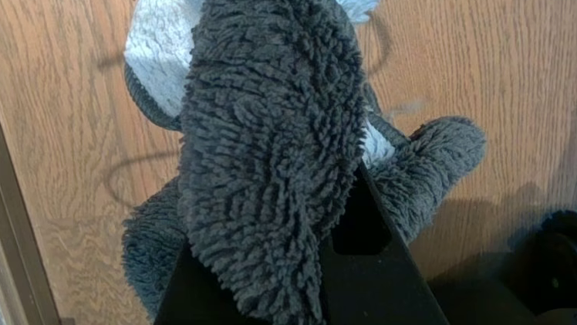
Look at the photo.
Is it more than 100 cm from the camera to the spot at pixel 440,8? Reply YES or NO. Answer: NO.
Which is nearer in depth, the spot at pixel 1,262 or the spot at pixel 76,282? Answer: The spot at pixel 1,262 and the spot at pixel 76,282 differ in depth, and the closer of them is the spot at pixel 1,262.
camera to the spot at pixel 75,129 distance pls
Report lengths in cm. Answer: The spot at pixel 75,129 has a depth from the camera of 49.3 cm.
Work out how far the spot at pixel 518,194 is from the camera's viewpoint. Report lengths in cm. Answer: The range from the camera to the spot at pixel 518,194 is 56.7 cm.
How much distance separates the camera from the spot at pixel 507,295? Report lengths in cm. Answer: The spot at pixel 507,295 sits 52.9 cm from the camera.
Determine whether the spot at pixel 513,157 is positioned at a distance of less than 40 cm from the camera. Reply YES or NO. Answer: NO.
